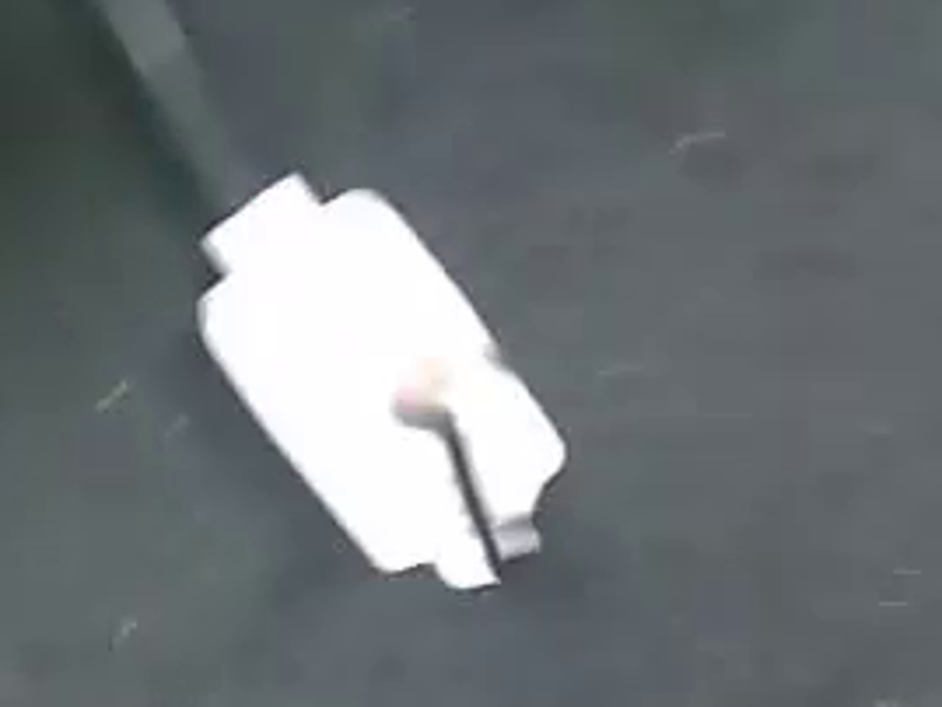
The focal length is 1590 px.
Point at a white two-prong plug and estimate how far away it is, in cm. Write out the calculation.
Pixel: (355, 351)
Edges: (250, 205), (508, 559)
Size in the image = √((508 - 250)² + (559 - 205)²) = 438 px
Physical size ≈ 7.1 cm
Depth = focal length · physical size / size in the image = 1590 · 7.1 / 438 = 25.8 cm
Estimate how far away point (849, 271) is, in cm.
25.8
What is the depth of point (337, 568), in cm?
25.5
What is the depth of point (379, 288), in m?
0.240
